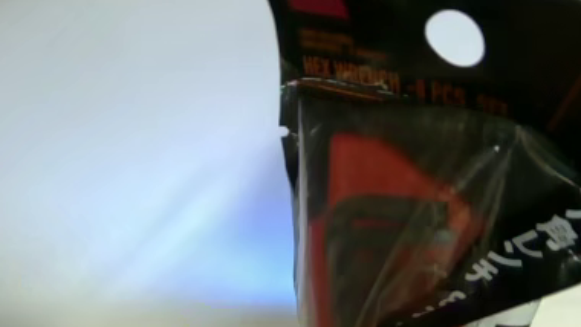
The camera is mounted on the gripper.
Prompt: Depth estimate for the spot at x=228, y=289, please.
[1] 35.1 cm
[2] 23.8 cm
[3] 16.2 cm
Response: 1

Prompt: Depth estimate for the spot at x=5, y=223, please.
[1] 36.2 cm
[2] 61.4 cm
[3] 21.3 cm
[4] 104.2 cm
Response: 1

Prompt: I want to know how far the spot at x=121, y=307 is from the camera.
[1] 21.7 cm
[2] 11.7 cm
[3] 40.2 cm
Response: 3

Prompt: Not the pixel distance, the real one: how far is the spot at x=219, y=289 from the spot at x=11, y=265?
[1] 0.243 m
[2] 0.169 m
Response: 2

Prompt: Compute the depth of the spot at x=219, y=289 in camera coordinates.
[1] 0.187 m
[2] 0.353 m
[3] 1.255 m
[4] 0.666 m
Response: 2

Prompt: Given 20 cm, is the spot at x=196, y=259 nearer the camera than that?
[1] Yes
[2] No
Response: 2

